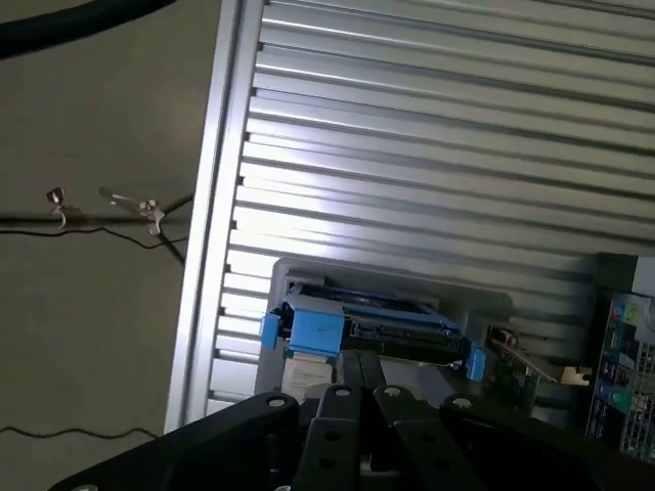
[request] Which of these two is further from the camera: point column 42, row 414, point column 254, row 293?
A: point column 42, row 414 B: point column 254, row 293
[reply] A
[request] Looking at this photo, what's the depth of point column 359, row 44?
A: 623 mm B: 359 mm C: 207 mm D: 1081 mm
[reply] B
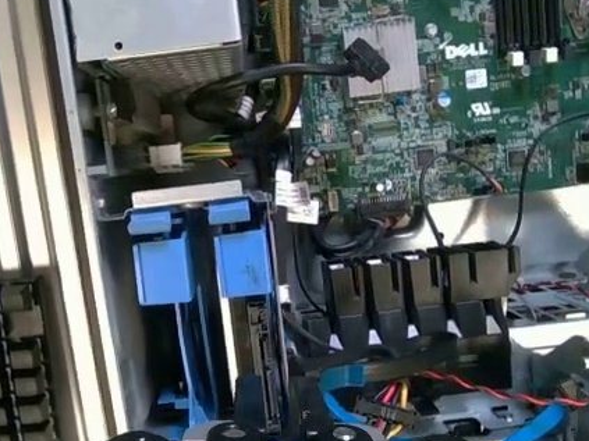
[request] Which of these two is further from the camera: point column 352, row 139, point column 344, row 312?
A: point column 352, row 139 B: point column 344, row 312
[reply] A
[request] Looking at this photo, what's the depth of point column 535, row 175?
A: 796 mm B: 178 mm C: 377 mm D: 1681 mm
[reply] C
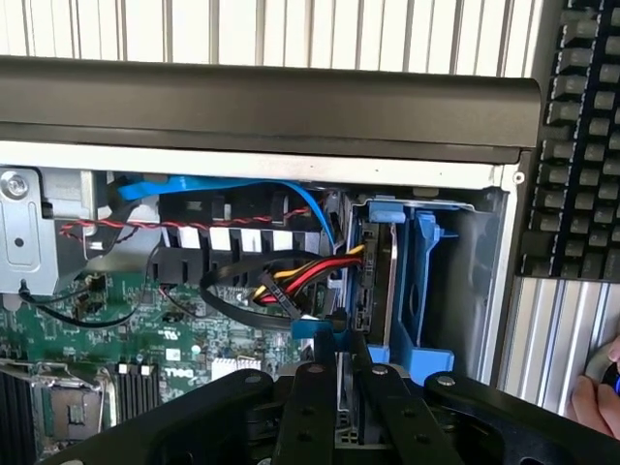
[request] Which of these two is further from the camera: point column 441, row 187, point column 263, row 390?
A: point column 263, row 390 B: point column 441, row 187
[reply] B
[request] Looking at this photo, what's the depth of point column 251, row 187?
A: 238 mm B: 636 mm C: 389 mm
[reply] A
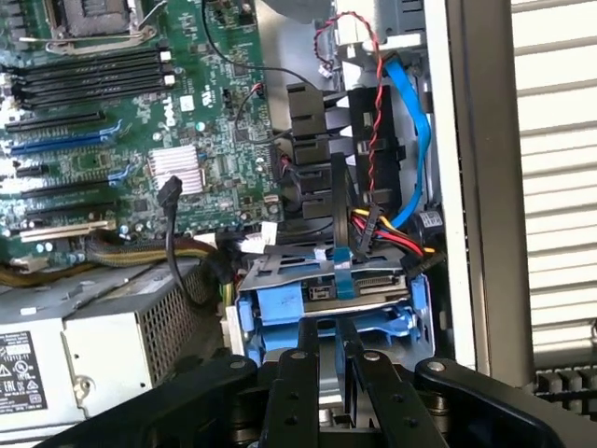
[request] Which of these two is further from the camera: point column 528, row 296, point column 565, row 240?
A: point column 528, row 296 B: point column 565, row 240
[reply] B
[request] Looking at this photo, what's the depth of point column 473, row 219?
A: 93 mm B: 136 mm C: 63 mm D: 200 mm
[reply] D
